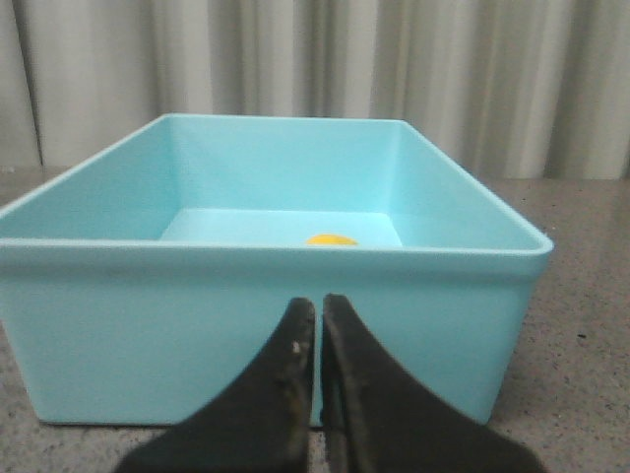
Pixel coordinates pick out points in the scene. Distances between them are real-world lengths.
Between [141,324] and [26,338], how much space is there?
0.05 m

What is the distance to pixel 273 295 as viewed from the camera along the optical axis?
201mm

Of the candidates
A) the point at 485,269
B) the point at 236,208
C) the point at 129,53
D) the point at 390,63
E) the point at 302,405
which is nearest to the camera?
the point at 302,405

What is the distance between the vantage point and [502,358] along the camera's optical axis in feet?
0.72

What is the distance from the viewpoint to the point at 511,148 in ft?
2.28

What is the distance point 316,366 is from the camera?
161 millimetres

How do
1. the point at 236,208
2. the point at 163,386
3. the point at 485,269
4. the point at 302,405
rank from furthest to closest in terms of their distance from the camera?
the point at 236,208
the point at 163,386
the point at 485,269
the point at 302,405

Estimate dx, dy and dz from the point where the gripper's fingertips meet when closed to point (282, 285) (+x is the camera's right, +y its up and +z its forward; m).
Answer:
(-0.014, 0.005, 0.083)

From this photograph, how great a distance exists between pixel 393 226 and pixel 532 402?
24.1 cm

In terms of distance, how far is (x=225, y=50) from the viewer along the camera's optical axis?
0.65 m

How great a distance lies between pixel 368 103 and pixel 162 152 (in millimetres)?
315

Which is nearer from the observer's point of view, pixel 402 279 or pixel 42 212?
pixel 402 279

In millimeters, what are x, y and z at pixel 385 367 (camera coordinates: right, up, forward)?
(12, -25, 81)

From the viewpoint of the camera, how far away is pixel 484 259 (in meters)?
0.20

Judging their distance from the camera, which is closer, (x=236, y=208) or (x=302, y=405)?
(x=302, y=405)

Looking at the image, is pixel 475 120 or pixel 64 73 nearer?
pixel 64 73

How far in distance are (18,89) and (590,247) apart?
2.273 ft

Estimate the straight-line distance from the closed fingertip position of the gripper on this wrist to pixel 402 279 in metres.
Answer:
0.09

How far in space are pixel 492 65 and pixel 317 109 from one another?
0.823 feet

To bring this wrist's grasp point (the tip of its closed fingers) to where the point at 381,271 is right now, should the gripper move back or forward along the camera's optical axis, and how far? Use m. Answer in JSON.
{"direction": "forward", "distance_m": 0.081}

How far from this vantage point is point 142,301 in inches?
7.90

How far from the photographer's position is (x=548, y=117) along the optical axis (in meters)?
0.66

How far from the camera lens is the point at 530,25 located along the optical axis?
643 mm

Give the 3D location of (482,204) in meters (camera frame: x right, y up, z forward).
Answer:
(0.093, 0.007, 0.272)

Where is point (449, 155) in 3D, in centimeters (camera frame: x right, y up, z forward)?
(18.9, 8.7, 69.0)

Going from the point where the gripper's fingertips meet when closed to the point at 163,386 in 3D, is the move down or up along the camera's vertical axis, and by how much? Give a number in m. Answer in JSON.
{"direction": "down", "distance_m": 0.044}

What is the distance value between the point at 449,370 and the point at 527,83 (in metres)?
0.55
